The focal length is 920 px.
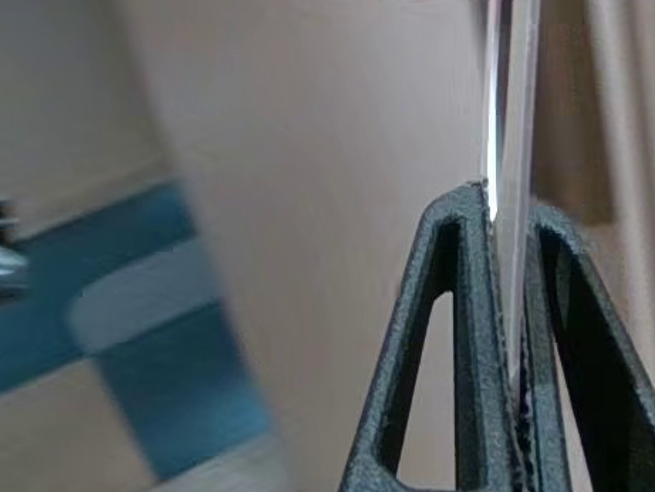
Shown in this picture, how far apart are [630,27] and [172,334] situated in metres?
2.140

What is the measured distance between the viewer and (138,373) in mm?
2337

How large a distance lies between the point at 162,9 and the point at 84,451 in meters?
1.308

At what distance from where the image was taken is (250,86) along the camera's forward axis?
3.047ft

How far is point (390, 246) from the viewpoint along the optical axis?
2.542ft

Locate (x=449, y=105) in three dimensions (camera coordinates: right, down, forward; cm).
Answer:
(8.0, -9.0, 58.9)

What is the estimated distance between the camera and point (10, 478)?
2.114 metres

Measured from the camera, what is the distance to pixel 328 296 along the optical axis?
39.05 inches

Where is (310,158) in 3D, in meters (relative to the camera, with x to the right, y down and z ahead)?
(-0.014, -0.081, 0.863)

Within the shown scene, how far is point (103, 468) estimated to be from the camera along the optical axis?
2012 mm

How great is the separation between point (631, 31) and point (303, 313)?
0.727 meters

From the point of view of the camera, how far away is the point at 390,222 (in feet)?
2.477

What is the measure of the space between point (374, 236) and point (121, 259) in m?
2.393

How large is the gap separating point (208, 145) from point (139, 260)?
6.258 ft

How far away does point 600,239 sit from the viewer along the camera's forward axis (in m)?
0.494

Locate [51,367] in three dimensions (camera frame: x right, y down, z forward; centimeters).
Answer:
(-74.4, 33.2, 255.7)

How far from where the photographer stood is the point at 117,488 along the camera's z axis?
1927 mm

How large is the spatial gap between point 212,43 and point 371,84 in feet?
1.162
